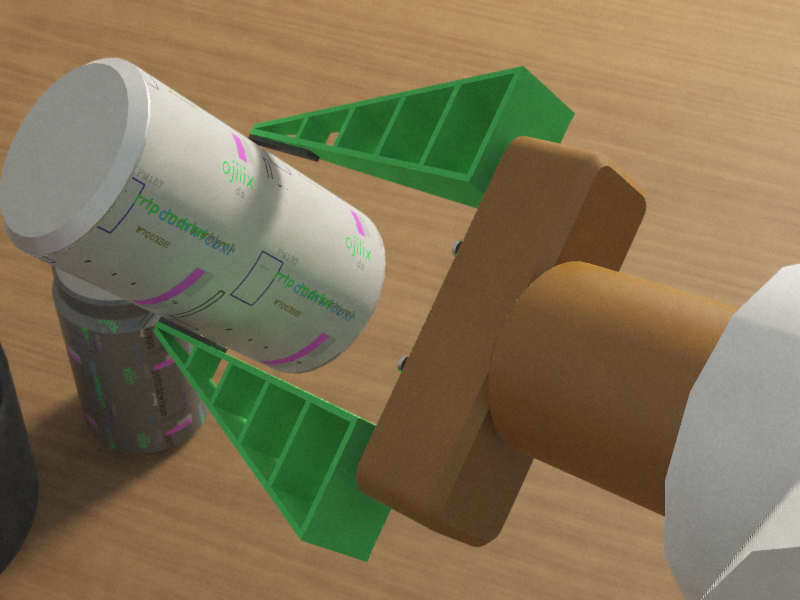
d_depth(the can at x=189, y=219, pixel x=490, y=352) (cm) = 6.8
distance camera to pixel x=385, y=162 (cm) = 37.1
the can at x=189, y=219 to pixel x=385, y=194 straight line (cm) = 54.3
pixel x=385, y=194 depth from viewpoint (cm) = 92.1
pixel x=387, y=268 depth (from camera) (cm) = 86.9
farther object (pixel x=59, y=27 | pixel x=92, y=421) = pixel x=59, y=27
